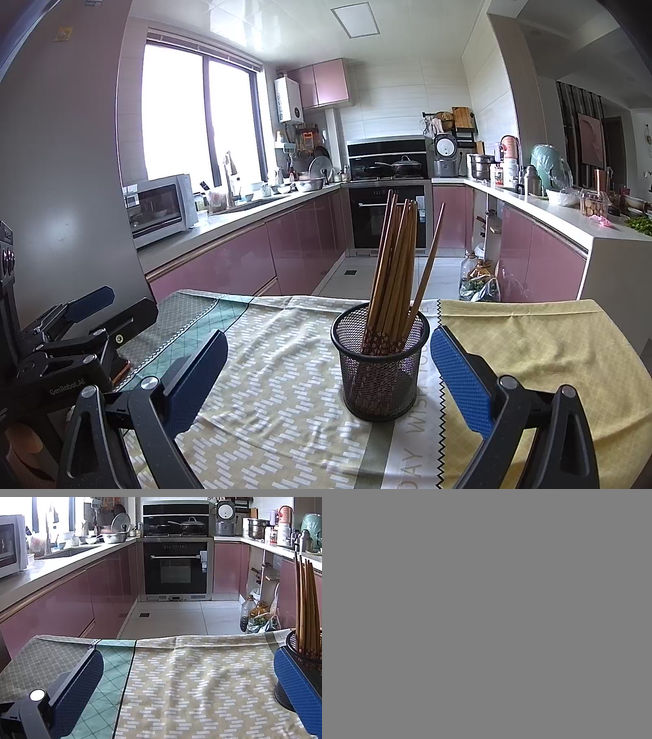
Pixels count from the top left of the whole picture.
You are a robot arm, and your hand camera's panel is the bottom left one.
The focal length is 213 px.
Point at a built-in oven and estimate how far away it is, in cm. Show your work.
Pixel: (176, 568)
Edges: (143, 569), (212, 568)
Span in pixels = sqrt((212 - 143)^2 + (569 - 568)^2) = 69 px
Actual span: about 82.4 cm
Depth = focal length * actual span / span in pixels = 213 * 82.4 / 69 = 254.4 cm
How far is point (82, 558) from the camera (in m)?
1.022
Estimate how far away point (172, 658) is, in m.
0.372
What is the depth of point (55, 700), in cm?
6.4
